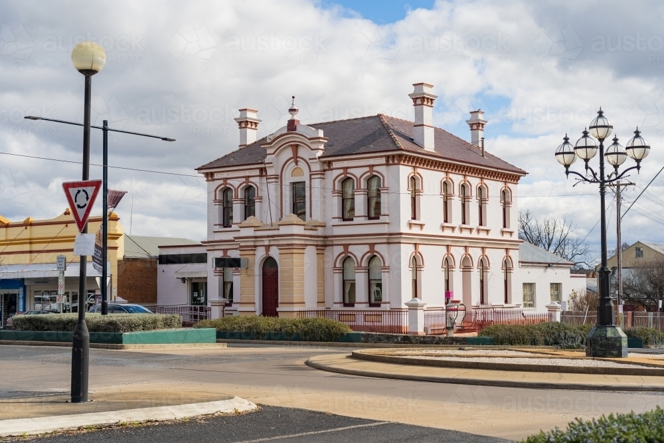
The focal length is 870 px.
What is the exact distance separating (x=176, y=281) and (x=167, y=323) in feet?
65.1

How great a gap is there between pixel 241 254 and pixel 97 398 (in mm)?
28032

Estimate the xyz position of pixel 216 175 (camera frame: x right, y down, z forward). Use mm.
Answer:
(-5940, -2349, 44562)

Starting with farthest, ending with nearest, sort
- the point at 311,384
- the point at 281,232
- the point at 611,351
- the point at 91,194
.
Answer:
the point at 281,232, the point at 611,351, the point at 311,384, the point at 91,194

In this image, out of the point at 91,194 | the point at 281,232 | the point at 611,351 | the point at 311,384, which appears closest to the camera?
the point at 91,194

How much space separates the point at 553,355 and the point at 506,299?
2492 centimetres

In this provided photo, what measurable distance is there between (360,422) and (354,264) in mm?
27970

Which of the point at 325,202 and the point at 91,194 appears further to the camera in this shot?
the point at 325,202

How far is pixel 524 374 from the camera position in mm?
17281

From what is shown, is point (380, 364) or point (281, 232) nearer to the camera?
point (380, 364)

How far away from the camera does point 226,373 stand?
18984 millimetres

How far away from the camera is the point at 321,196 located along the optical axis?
40188 mm

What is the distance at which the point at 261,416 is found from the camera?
12070 millimetres

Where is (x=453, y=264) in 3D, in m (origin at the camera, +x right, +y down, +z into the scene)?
(5.80, 2.02, 41.41)

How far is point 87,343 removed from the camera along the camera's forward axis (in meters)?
12.1

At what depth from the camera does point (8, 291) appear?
49.8 m

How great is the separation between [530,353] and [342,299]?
17.6 meters

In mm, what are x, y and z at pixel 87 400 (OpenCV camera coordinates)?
(-3387, 2481, 12031)

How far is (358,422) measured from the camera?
1164cm

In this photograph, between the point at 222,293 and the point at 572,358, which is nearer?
the point at 572,358

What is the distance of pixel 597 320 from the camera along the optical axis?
2030 centimetres

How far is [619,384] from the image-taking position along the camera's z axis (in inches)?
616

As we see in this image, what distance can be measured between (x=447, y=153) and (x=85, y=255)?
101 ft
